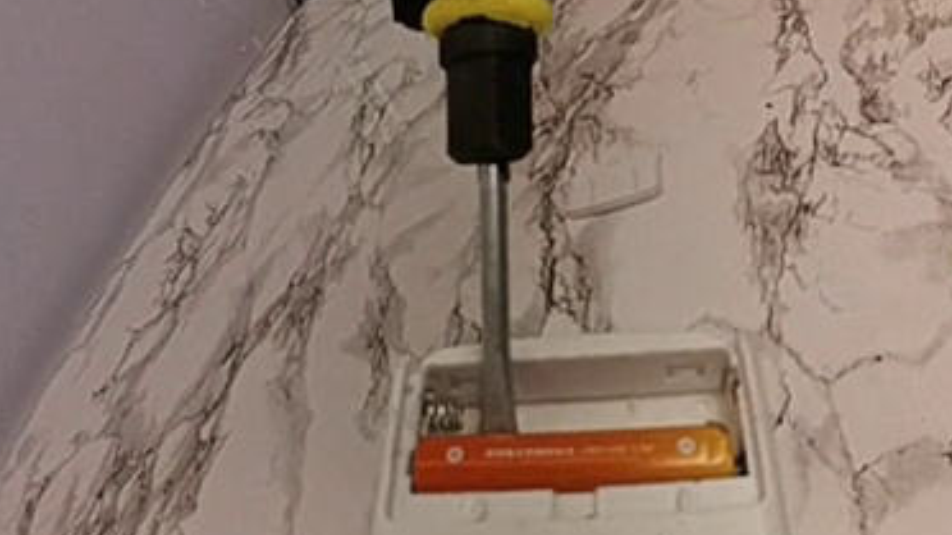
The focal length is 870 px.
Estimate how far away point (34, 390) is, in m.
0.542
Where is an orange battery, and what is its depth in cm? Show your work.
Pixel: (584, 462)
Endpoints: (414, 467), (734, 454)
Apparent size = sqrt((734 - 414)^2 + (467 - 454)^2) = 320 px
Actual size: about 4.2 cm
Depth = focal length * actual size / apparent size = 870 * 4.2 / 320 = 11.4 cm
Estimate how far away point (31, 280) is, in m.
0.564
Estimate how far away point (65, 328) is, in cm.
58.0
